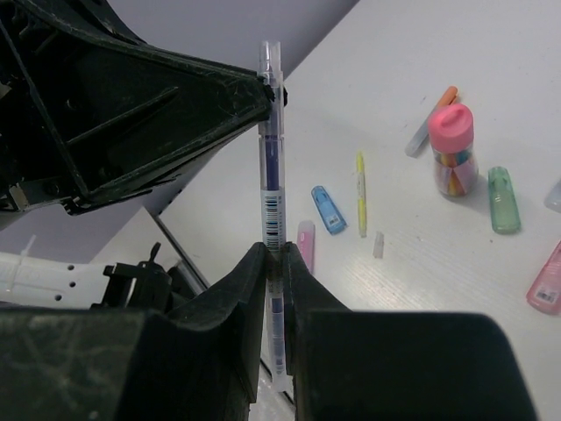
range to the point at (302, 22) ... 738 mm
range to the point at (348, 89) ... 611 mm
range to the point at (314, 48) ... 723 mm
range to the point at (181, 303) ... 474 mm
